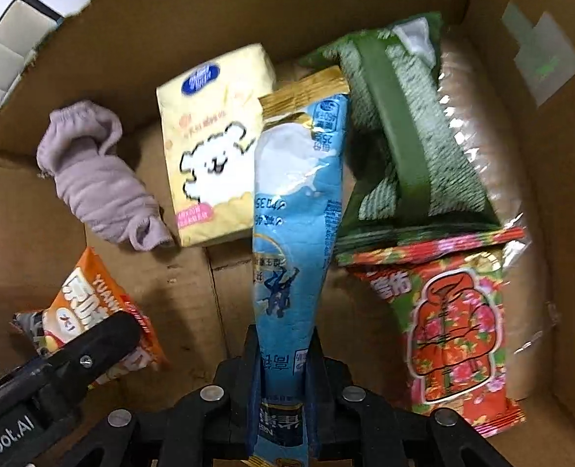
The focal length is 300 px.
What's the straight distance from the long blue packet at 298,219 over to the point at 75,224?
About 211 mm.

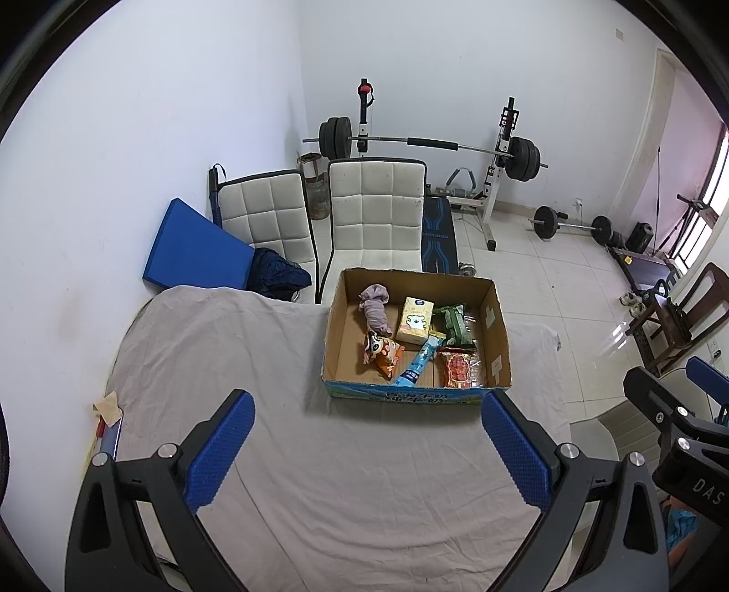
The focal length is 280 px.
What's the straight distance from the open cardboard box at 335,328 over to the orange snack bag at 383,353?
About 107 mm.

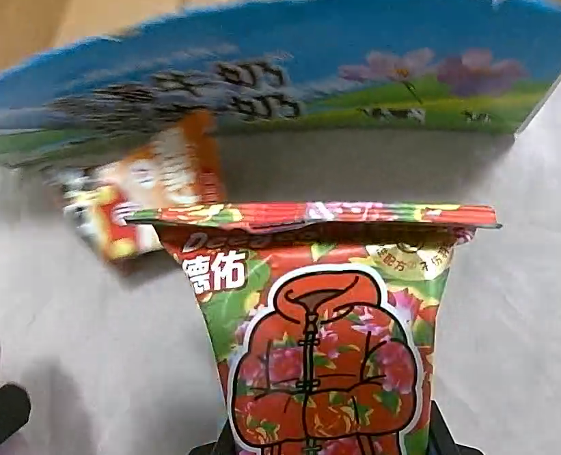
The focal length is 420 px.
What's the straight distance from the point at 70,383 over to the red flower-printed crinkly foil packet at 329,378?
About 210 mm.

